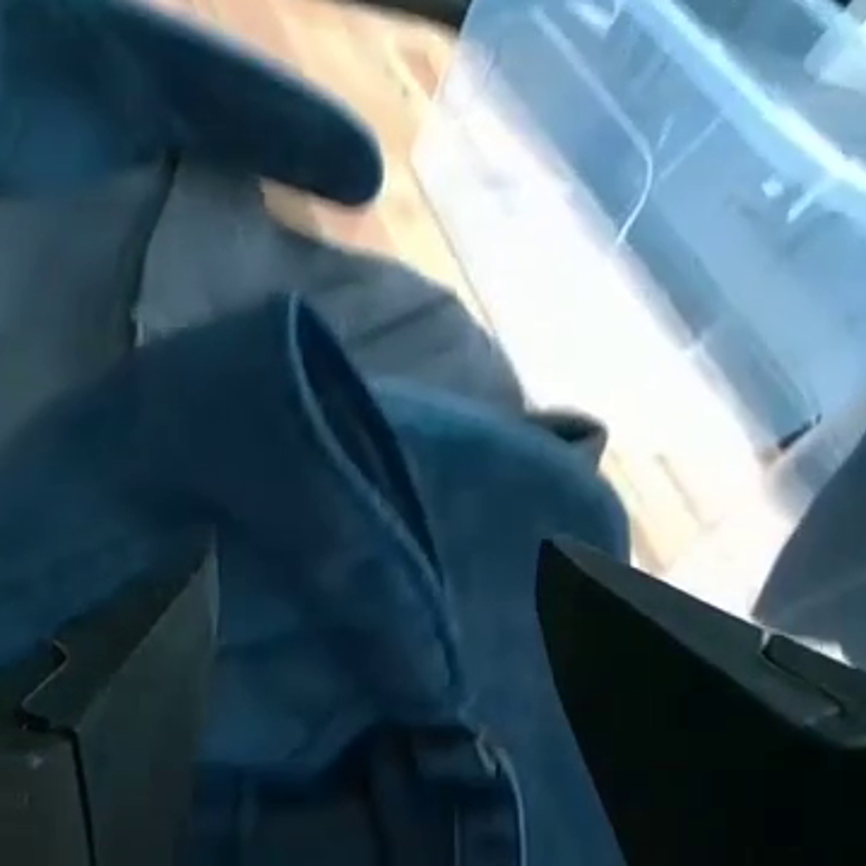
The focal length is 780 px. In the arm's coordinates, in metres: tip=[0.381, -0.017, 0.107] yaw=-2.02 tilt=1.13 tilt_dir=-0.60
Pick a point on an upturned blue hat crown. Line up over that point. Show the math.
Upturned blue hat crown: pixel (304, 530)
Going straight down, the gripper lands at: (240, 777)
Gap right in the picture ~ -0.003 m
Gap up in the picture ~ 0.029 m
Picture right, in the arm's axes = (cos(yaw), sin(yaw)) = (cos(-2.02), sin(-2.02)) = (-0.434, -0.901)
Picture up, in the arm's axes = (-sin(yaw), cos(yaw)) = (0.901, -0.434)
Move = gap right * picture right + gap up * picture up = -0.003 * (-0.434, -0.901) + 0.029 * (0.901, -0.434) = (0.027, -0.010) m
Goal = tip + move = (0.381, -0.017) + (0.027, -0.010) = (0.408, -0.027) m
Distance to move = sqrt(0.027**2 + (-0.010)**2) = 0.029 m
Already lined up (within 0.02 m)? 0.029 >= 0.02, so no
